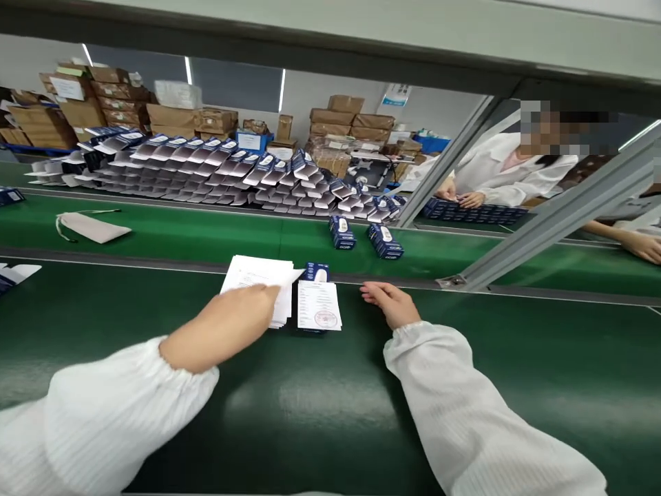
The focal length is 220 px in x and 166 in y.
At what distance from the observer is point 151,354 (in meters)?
0.147

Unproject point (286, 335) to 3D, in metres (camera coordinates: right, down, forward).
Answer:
(-0.077, 0.200, 0.364)

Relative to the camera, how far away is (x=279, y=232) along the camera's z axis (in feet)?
2.071

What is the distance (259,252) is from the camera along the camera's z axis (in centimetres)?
53.6

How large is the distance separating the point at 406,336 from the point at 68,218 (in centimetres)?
81.8

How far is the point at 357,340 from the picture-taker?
38.2cm

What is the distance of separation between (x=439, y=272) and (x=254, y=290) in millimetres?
532

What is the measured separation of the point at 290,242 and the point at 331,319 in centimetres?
33.2

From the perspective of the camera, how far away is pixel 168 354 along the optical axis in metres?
0.150

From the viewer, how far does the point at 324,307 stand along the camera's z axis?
36.0cm

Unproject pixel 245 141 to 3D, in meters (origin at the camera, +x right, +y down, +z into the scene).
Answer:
(-1.155, -1.930, 2.798)

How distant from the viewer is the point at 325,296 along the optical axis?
37.9 centimetres

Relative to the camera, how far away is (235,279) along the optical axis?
0.319m

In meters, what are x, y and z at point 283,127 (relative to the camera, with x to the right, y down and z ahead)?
(-0.678, -2.305, 3.087)

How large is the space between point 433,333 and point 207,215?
0.647m

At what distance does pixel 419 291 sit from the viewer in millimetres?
569

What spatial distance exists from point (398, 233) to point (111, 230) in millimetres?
871

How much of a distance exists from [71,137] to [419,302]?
4884mm

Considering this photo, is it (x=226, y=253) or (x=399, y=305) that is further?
(x=226, y=253)

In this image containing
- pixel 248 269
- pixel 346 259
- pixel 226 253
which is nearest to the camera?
pixel 248 269

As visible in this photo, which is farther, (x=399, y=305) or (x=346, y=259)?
(x=346, y=259)

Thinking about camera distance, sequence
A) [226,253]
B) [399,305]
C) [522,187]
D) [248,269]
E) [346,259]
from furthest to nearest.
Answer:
[522,187] → [346,259] → [226,253] → [399,305] → [248,269]
